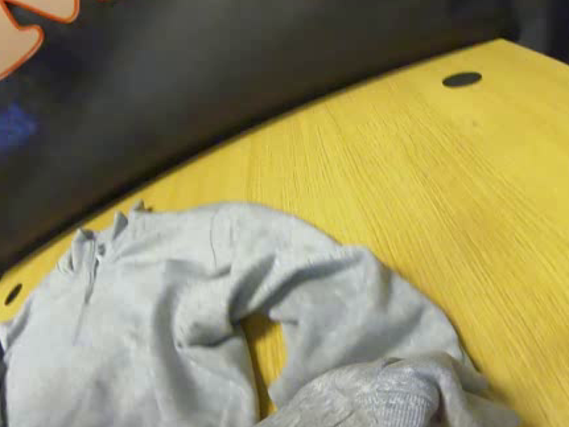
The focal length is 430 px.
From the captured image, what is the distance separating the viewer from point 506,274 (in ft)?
0.81

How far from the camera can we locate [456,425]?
0.399ft

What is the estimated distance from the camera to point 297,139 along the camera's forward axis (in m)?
0.57

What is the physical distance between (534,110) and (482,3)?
0.32 meters

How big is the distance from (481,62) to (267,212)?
419 mm

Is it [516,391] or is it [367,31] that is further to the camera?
[367,31]

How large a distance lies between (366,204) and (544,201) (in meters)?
0.16

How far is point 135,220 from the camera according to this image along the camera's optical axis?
1.805 ft

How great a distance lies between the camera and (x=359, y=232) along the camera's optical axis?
1.169 feet

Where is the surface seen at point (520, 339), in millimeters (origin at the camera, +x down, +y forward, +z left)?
(81, 206, -134)

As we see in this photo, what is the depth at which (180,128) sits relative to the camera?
67.5 centimetres

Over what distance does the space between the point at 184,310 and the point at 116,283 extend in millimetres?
141

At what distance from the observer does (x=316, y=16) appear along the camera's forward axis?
0.58 meters

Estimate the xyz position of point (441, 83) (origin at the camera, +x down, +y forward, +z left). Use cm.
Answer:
(-20.8, 52.9, -20.4)

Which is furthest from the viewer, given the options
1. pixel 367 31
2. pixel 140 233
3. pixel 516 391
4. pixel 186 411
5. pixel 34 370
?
pixel 367 31

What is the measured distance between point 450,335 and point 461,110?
0.33 meters

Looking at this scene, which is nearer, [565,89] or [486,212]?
[486,212]

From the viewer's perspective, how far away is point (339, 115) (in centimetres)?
57.9

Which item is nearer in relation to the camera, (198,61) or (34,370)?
(34,370)

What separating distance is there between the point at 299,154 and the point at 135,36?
0.35 metres

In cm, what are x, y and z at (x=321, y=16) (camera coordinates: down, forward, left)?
(-33.9, 58.0, -3.7)

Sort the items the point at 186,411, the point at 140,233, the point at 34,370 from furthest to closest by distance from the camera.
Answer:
the point at 140,233 > the point at 34,370 > the point at 186,411

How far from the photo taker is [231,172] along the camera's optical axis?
587mm
